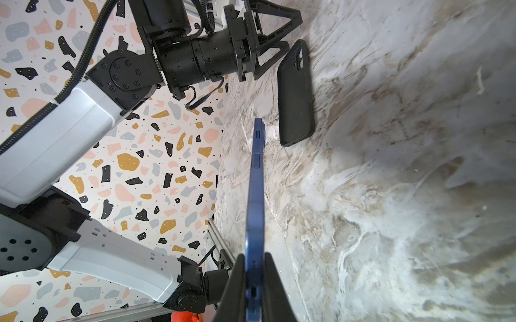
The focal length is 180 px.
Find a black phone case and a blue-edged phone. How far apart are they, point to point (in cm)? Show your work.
Black phone case: at (294, 79), depth ~ 29.8 cm
Blue-edged phone: at (255, 226), depth ~ 6.9 cm
Gap across the image ~ 16.1 cm
Depth gap = 29.8 - 6.9 = 22.9 cm
Total distance = sqrt(gap across the image**2 + depth gap**2) = sqrt(16.1**2 + 22.9**2) = 28.0 cm
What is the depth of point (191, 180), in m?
0.70
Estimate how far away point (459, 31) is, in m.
0.13
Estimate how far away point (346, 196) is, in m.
0.20
